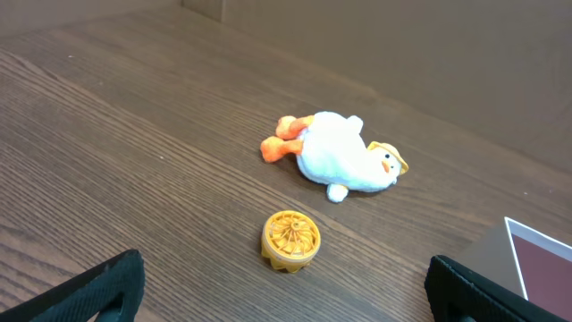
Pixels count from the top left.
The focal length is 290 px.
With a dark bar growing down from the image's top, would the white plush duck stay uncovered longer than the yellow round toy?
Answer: no
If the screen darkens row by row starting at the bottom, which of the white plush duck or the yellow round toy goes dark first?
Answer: the yellow round toy
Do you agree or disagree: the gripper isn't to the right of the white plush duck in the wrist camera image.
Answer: agree
